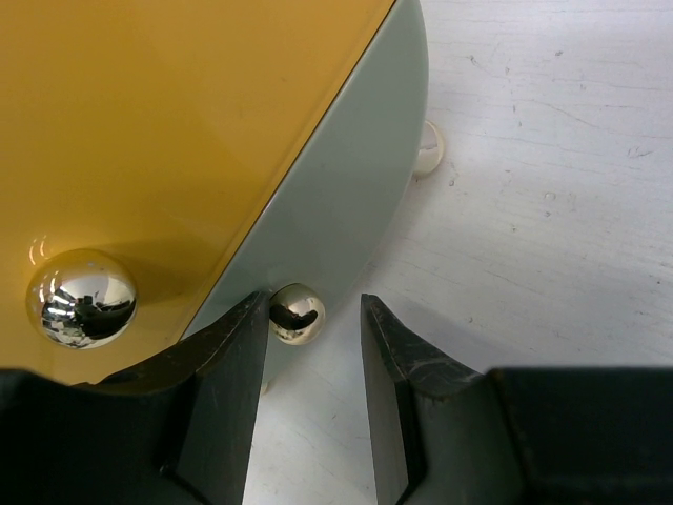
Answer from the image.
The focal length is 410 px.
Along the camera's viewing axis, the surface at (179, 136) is 0.095 metres out.
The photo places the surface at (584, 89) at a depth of 0.163 metres.
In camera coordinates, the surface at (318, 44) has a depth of 0.100 metres.
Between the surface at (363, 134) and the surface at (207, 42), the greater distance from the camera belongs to the surface at (363, 134).
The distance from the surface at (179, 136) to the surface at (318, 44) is 0.040 metres.
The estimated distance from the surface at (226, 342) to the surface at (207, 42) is 0.067 metres.
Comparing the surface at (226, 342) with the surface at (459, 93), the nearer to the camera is the surface at (226, 342).
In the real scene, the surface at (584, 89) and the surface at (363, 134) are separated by 0.105 metres, point to point.
